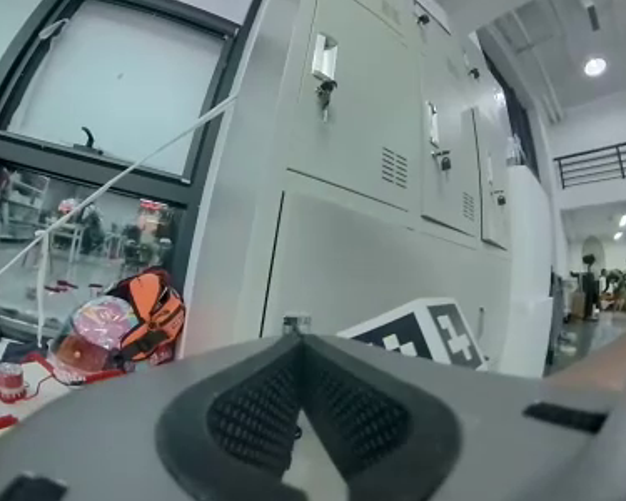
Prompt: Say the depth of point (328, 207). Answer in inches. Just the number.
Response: 13.5

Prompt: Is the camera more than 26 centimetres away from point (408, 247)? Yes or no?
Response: Yes.

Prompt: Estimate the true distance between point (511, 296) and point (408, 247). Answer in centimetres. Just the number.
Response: 65.0

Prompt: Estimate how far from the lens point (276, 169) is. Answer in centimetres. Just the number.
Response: 30.1

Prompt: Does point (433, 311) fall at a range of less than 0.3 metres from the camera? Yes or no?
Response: Yes.

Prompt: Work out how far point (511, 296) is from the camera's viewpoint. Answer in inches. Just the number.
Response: 30.6

